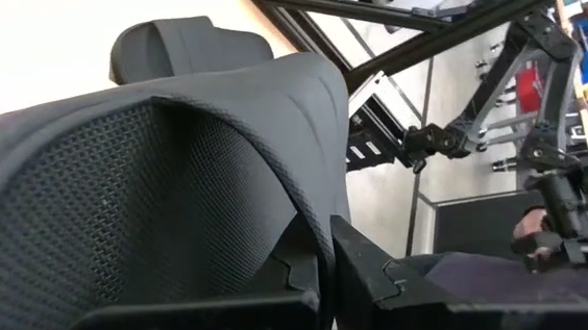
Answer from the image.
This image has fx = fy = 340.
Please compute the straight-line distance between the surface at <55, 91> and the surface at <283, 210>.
approximately 12.4 inches
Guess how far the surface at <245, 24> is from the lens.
approximately 21.6 inches
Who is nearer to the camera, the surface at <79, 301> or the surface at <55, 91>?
the surface at <79, 301>
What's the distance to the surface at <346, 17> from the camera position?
approximately 22.1 inches
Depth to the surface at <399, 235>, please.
approximately 97.0 inches
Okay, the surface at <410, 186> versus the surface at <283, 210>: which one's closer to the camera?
the surface at <283, 210>
